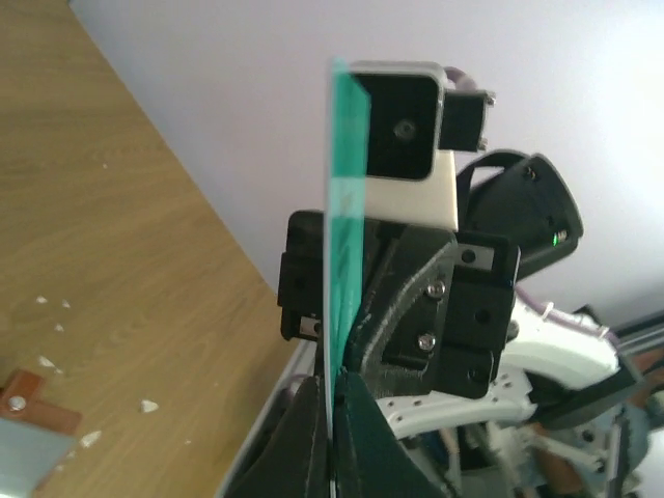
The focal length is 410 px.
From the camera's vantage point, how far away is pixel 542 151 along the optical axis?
24.23 inches

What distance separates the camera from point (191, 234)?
0.623m

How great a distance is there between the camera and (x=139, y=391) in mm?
426

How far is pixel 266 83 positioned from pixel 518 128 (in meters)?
0.403

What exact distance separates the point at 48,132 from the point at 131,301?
0.757 ft

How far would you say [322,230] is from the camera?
0.566ft

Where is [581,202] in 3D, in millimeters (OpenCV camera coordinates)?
(391, -79, 628)

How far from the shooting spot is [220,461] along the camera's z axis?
1.533 feet

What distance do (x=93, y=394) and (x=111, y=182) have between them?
0.923 ft

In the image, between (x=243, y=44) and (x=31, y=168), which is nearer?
(x=31, y=168)

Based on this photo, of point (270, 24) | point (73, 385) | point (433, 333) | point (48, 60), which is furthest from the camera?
point (270, 24)

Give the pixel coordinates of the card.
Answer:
(344, 206)

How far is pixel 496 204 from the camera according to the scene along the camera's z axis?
230mm

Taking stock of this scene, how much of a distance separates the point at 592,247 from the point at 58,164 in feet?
2.536

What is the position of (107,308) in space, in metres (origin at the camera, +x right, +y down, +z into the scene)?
(-0.244, 0.060, 0.441)

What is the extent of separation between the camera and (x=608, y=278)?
0.667m

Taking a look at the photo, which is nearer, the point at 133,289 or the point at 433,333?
the point at 433,333

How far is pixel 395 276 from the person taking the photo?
12.7 cm
